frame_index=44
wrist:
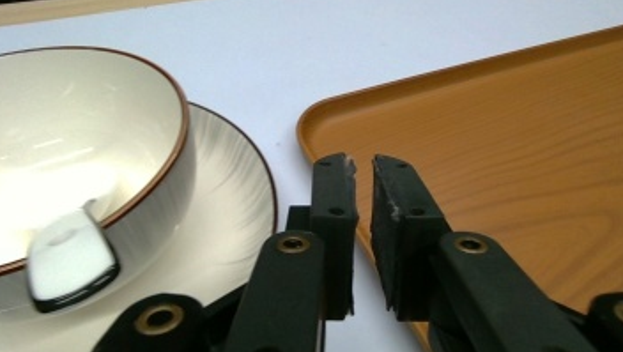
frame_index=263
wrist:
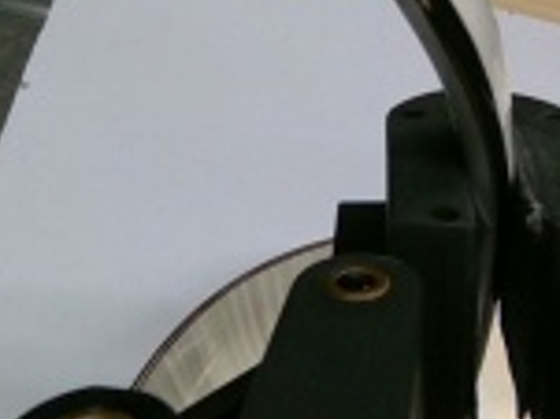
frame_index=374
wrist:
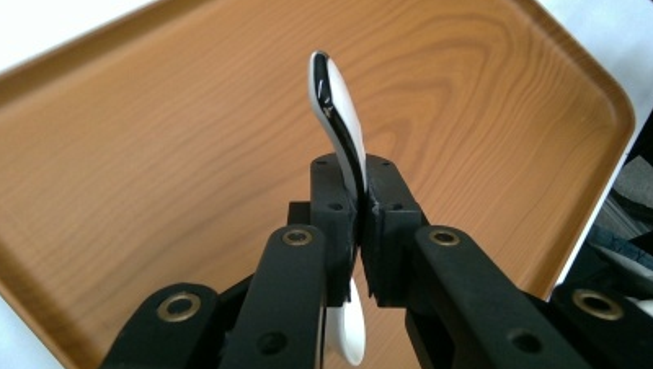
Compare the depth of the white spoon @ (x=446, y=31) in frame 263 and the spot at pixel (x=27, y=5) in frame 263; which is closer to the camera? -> white spoon @ (x=446, y=31) in frame 263
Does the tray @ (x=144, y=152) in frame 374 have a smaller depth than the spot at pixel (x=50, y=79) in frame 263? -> yes
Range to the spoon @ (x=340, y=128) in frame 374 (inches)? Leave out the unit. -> 3.4
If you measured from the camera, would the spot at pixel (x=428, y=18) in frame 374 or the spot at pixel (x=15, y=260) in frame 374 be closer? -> spot at pixel (x=15, y=260) in frame 374
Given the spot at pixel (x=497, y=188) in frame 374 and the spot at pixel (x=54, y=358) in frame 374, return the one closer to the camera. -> spot at pixel (x=54, y=358) in frame 374
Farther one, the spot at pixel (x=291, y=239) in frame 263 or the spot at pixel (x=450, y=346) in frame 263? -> spot at pixel (x=291, y=239) in frame 263
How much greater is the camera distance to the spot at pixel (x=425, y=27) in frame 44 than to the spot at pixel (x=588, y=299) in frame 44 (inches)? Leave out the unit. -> 7.2
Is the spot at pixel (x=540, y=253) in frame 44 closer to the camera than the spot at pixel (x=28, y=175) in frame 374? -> no
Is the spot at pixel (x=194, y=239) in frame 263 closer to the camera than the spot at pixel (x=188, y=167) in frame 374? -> no
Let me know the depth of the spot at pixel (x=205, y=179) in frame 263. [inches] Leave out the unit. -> 10.6
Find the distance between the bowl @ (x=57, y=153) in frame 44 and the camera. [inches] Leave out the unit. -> 7.1
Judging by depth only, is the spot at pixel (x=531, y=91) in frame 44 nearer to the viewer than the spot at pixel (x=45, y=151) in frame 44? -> no
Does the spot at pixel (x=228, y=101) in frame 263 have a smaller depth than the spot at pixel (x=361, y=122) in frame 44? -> no
